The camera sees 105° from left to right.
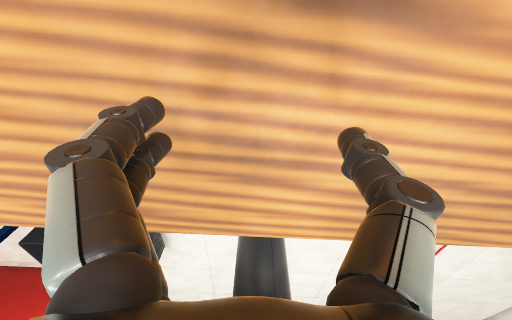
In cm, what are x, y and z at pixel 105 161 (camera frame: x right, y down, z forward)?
(-5.0, 0.1, 6.6)

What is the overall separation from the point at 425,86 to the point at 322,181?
0.379 ft

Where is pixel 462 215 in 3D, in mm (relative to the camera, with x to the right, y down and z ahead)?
(252, 68, 243)

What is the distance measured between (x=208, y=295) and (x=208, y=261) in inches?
31.83

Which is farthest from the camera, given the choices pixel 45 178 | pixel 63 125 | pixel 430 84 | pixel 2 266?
pixel 2 266

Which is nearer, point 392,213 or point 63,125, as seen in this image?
point 392,213

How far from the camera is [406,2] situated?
0.123 meters

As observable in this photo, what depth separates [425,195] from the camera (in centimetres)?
7.5

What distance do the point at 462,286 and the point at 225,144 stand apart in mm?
3268

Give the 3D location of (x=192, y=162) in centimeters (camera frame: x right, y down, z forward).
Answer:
(-6.3, 0.2, 19.9)

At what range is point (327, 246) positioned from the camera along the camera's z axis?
5.581ft

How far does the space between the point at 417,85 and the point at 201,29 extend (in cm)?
16.4

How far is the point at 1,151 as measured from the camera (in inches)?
7.63

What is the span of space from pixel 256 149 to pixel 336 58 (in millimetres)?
97

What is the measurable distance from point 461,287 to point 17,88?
343.3cm

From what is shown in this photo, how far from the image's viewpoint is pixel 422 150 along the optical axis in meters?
0.188

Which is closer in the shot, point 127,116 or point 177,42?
point 127,116

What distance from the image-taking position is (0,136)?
0.184m

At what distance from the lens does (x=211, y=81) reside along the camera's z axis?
0.501ft

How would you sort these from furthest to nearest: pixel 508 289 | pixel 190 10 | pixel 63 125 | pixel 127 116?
pixel 508 289 → pixel 63 125 → pixel 190 10 → pixel 127 116

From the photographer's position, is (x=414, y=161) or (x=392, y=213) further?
(x=414, y=161)

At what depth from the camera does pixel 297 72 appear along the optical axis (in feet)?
0.486

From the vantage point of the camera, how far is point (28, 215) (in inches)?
9.92
